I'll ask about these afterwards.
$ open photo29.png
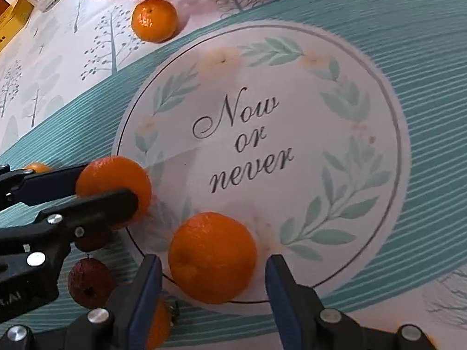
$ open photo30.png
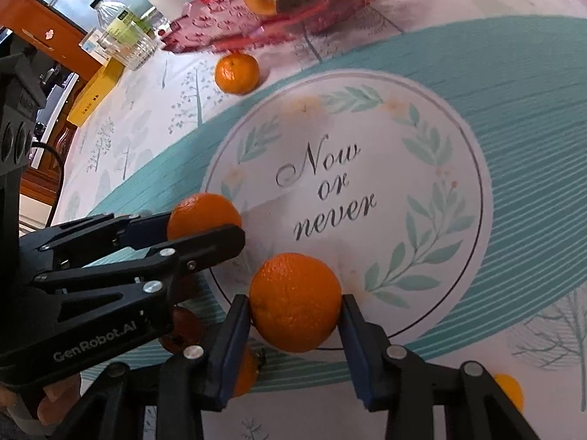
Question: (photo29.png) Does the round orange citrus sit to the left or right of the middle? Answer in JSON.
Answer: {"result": "left"}

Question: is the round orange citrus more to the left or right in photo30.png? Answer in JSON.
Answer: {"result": "left"}

